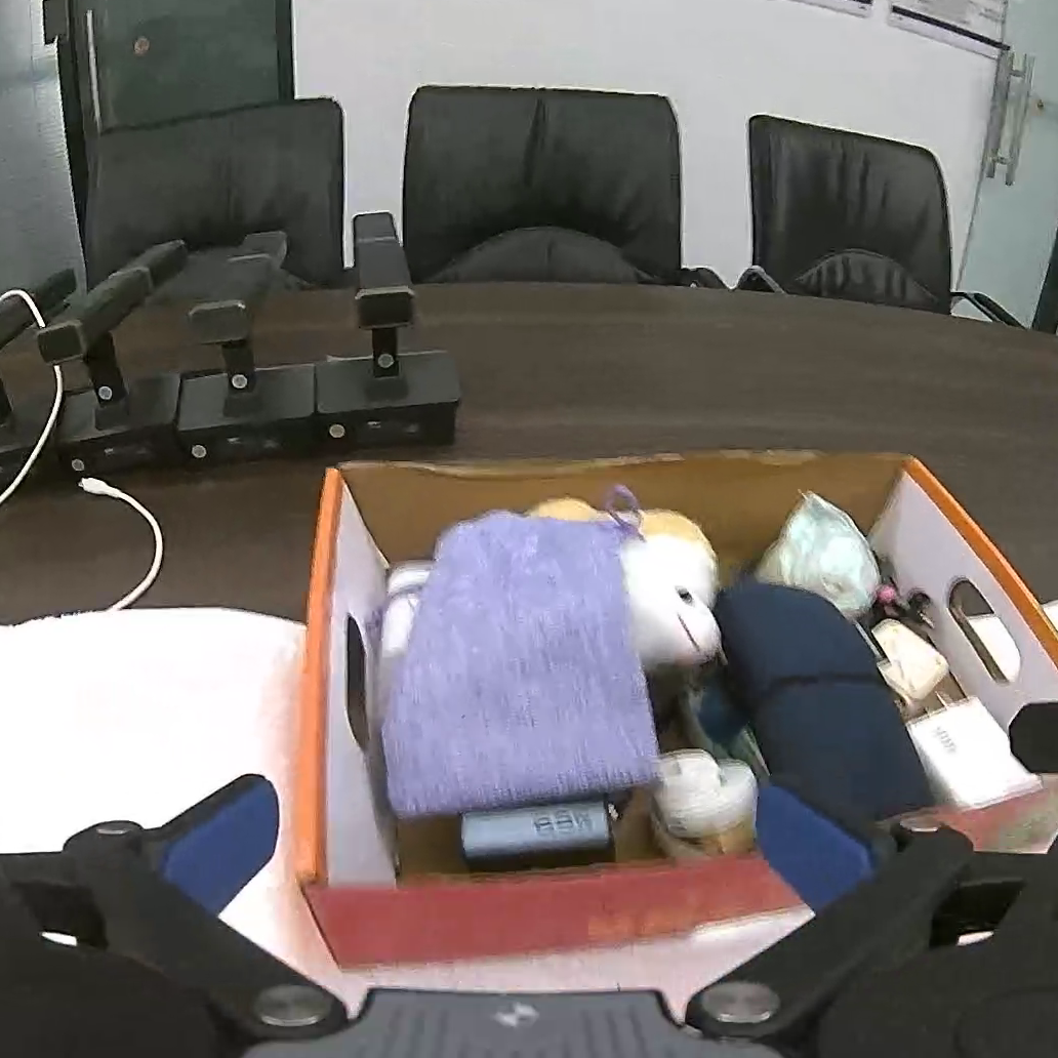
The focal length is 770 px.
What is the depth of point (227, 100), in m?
2.14
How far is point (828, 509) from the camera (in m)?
0.37
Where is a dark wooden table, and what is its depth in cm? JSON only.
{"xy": [780, 383], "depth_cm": 63.6}
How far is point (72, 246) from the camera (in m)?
2.37
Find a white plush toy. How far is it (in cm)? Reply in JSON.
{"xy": [673, 589], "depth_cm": 28.8}
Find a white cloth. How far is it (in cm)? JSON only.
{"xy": [41, 703], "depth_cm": 32.1}
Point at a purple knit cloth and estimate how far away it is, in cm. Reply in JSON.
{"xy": [514, 661], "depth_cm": 27.5}
